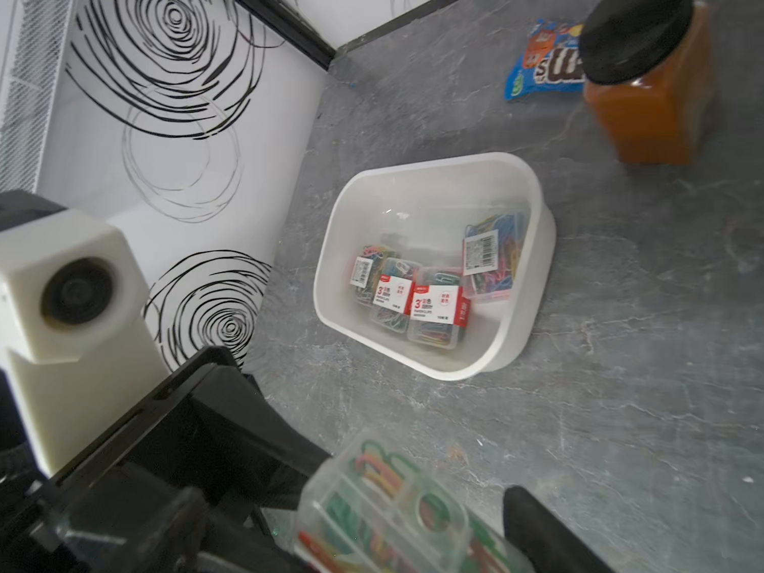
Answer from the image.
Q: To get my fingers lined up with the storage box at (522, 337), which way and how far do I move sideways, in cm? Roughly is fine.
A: 12 cm right.
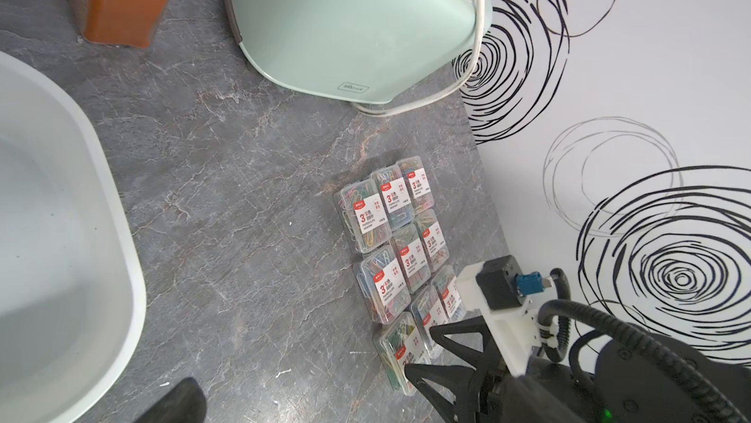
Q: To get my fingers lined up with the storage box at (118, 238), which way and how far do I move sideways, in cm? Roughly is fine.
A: 12 cm left.
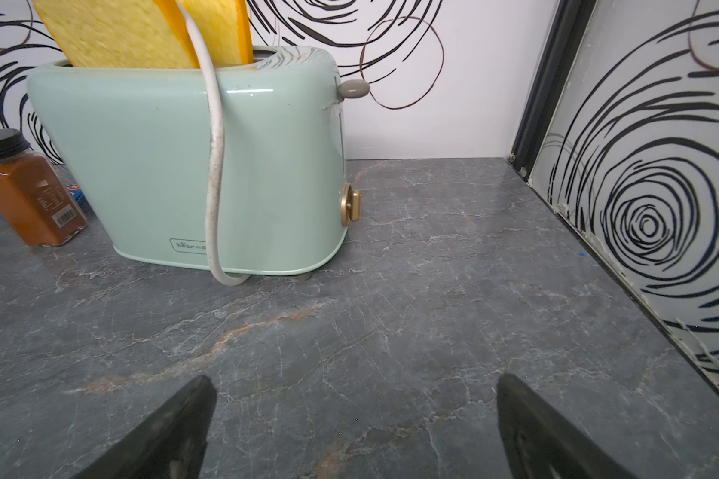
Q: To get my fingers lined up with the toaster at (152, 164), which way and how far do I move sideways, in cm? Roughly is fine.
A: 15 cm left.
